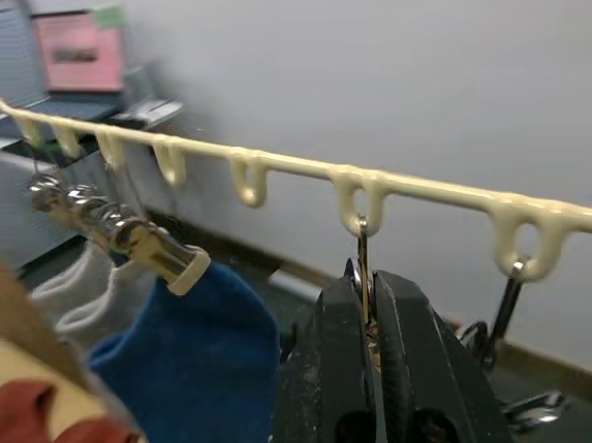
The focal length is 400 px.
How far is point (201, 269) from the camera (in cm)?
18.2
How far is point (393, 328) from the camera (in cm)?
7.6
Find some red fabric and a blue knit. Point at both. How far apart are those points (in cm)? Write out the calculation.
Red fabric: pixel (25, 400), depth ≈ 34.8 cm
Blue knit: pixel (192, 367), depth ≈ 20.7 cm
Offset across the image ≈ 21.0 cm
Depth offset = 34.8 − 20.7 = 14.1 cm
Straight-line distance = √(offset across the image² + depth offset²) = √(21.0² + 14.1²) = 25.3 cm
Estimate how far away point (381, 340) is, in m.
0.078
